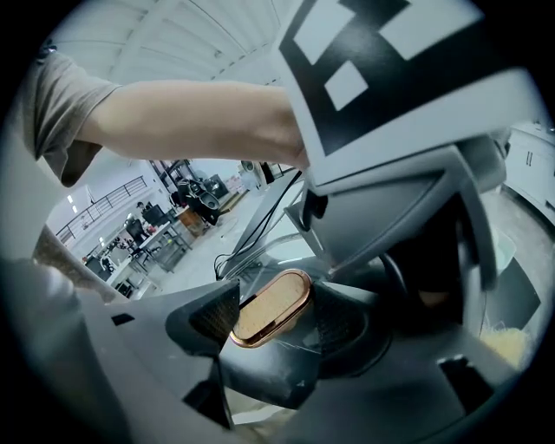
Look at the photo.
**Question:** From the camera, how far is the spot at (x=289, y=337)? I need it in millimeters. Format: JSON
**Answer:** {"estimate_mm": 114}

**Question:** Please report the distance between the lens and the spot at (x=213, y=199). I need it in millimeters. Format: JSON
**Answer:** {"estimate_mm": 3133}

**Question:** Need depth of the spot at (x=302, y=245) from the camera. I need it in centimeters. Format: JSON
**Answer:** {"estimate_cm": 22.3}

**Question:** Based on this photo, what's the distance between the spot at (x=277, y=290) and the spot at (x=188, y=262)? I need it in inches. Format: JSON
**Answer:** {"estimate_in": 112.0}

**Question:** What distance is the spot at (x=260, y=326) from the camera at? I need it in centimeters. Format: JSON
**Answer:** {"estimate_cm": 7.6}

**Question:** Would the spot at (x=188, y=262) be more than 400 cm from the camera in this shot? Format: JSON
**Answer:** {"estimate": false}

